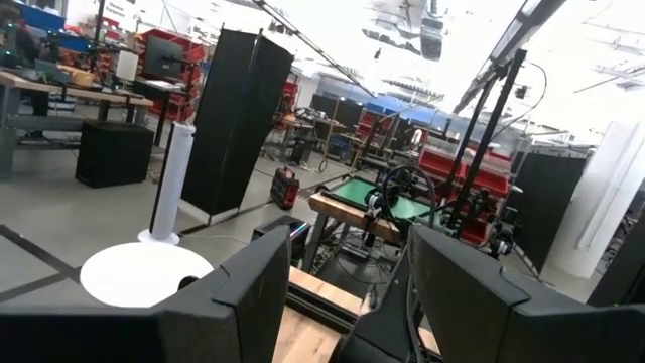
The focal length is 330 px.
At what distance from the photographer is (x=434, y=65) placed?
5.404 meters

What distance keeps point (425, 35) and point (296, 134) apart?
8.831 ft

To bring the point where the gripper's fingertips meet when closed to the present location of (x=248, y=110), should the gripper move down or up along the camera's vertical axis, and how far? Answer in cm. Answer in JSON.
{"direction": "up", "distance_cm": 74.2}

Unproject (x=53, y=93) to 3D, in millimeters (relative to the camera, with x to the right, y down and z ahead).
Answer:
(-2359, -794, 2812)

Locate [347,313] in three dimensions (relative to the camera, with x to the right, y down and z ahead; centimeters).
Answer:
(5.6, 32.0, 81.0)

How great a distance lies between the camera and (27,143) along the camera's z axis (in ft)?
10.436

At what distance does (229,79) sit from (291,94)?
2921mm

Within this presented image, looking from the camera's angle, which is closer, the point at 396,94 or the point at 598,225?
the point at 598,225

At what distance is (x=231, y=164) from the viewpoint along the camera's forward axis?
326.7 cm

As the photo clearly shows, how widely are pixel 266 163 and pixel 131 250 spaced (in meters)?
4.770

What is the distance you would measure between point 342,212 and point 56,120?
3.118 meters

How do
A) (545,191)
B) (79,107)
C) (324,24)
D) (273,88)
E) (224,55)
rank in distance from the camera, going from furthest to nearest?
1. (324,24)
2. (545,191)
3. (79,107)
4. (273,88)
5. (224,55)

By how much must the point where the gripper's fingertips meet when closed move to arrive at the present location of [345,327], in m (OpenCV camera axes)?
(0.038, 0.311, 0.643)

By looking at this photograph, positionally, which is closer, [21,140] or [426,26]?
[21,140]

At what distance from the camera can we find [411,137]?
5.113 m

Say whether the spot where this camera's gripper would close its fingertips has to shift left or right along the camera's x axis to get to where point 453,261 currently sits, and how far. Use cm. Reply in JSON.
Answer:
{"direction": "right", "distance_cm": 2.0}

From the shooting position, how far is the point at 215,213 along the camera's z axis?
3.316m

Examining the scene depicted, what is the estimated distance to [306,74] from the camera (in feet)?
19.840

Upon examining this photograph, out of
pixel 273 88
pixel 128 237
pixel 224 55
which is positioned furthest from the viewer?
pixel 273 88

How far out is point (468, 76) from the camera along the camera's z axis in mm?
5273

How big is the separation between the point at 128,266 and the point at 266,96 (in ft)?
8.439

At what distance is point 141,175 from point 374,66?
13.476 feet

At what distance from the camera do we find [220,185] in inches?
126.86

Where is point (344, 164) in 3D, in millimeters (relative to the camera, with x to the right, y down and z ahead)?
(365, -363, 6087)

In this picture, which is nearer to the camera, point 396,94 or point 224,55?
point 224,55

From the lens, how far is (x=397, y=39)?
5486 millimetres

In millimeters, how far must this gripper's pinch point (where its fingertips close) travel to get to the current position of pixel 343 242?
2851
